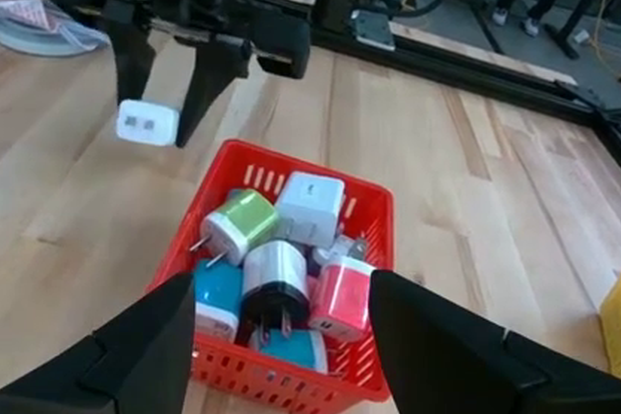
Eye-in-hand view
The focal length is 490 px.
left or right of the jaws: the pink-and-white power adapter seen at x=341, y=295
Right.
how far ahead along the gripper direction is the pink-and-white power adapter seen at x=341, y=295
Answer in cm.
11.4 cm in the pointing direction.
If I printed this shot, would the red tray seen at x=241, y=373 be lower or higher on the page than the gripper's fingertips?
The red tray seen at x=241, y=373 is lower in the shot.
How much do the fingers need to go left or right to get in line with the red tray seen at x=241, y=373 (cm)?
1.4 cm to the left or so.
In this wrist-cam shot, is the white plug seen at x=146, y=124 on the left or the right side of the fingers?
Looks like left.
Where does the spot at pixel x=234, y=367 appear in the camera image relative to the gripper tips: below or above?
The spot at pixel x=234, y=367 appears below the gripper tips in the camera image.
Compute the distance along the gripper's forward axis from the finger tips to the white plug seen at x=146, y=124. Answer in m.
Roughly 0.234 m.
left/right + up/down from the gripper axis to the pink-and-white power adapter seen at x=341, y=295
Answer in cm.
It's 3.5 cm to the right and 6.5 cm down in the gripper's frame.
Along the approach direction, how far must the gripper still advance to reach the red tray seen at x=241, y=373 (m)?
The red tray seen at x=241, y=373 is 0.086 m ahead.
